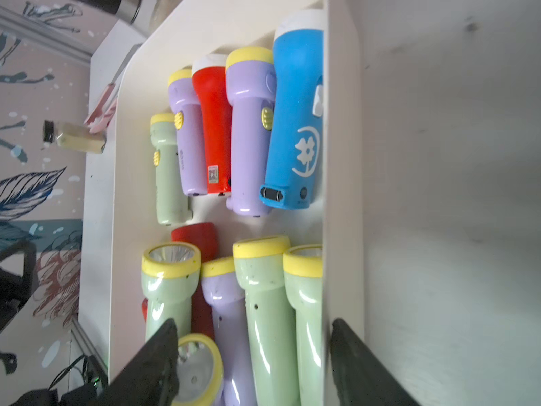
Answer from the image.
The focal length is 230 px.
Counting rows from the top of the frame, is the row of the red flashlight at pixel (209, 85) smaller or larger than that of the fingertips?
smaller

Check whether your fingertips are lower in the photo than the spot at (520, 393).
no

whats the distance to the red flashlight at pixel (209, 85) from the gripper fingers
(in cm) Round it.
18

